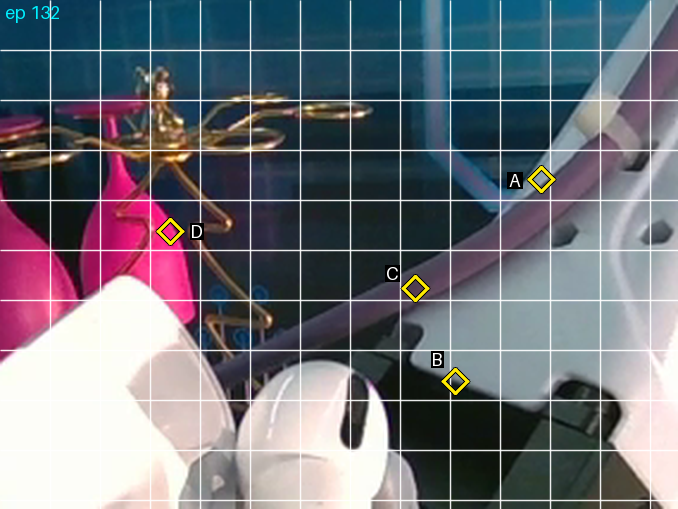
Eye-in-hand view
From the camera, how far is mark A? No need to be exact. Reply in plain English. 21 cm from the camera.
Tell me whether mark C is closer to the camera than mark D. yep
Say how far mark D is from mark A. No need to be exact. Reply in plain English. Around 50 cm, point to point.
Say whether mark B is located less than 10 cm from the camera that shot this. nope
